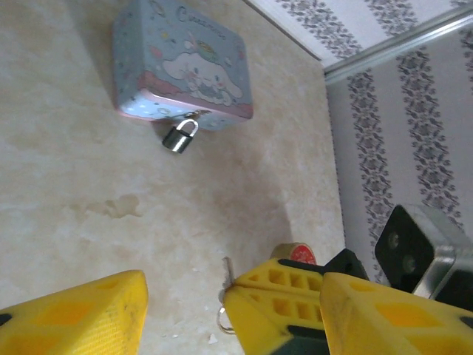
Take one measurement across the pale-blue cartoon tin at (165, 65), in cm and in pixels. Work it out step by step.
True size ≈ 18.4 cm
Endpoints: (113, 65), (247, 65)
Size in pixels = 247 - 113 = 134 px
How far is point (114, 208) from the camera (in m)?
0.322
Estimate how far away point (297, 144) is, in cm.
64.4
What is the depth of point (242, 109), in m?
0.398
